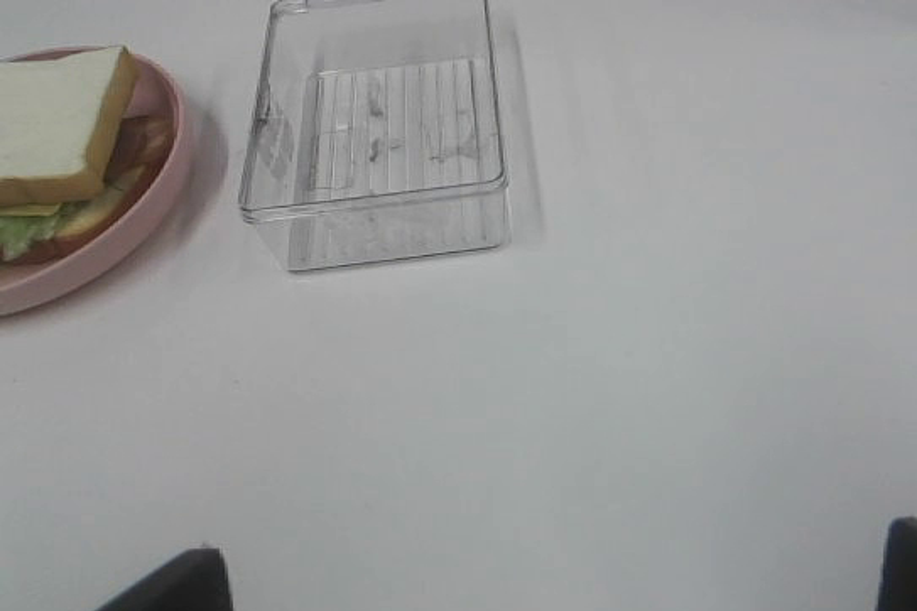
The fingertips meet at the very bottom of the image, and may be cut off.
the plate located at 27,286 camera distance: 42.0 cm
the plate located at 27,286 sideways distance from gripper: left: 24.6 cm
